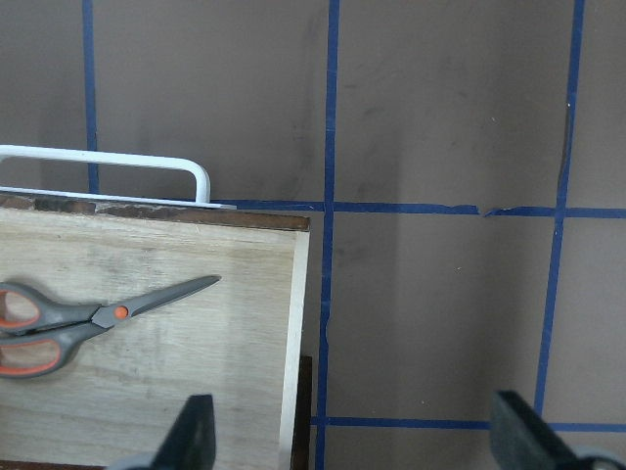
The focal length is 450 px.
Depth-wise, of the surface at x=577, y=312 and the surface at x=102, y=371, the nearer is the surface at x=102, y=371.
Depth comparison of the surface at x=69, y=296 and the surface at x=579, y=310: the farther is the surface at x=579, y=310.
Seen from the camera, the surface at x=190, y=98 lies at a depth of 0.460 m.
